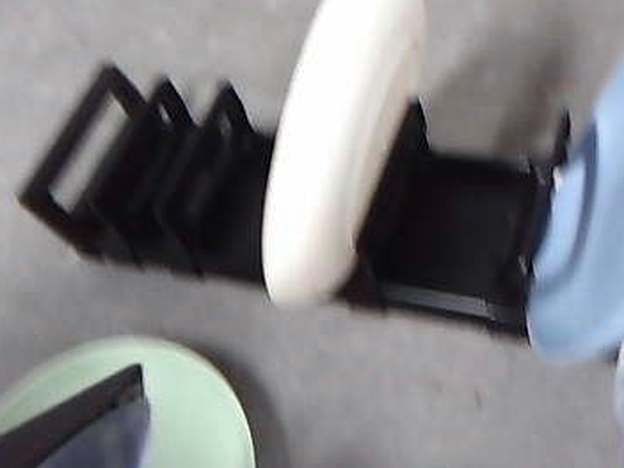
Prompt: What distance is the point at (68,451) from the camera at?
Response: 105 mm

Prompt: Can you see whether the point at (537,289) or the point at (312,129) is farther from the camera?
Response: the point at (537,289)

Prompt: What depth does the camera see the cream plate at (342,120) at?
Response: 344 mm

Prompt: What's the depth to the point at (166,98)?
Response: 566 mm

Prompt: Estimate, in the real 3D scene, the distance from the cream plate at (342,120) to the point at (68,451).
Response: 254 mm

Prompt: From where this photo was taken, how far away is the point at (367,118)?
Response: 362 mm

Prompt: From this vantage point, how far off is the point at (447,435)?
Response: 435 mm

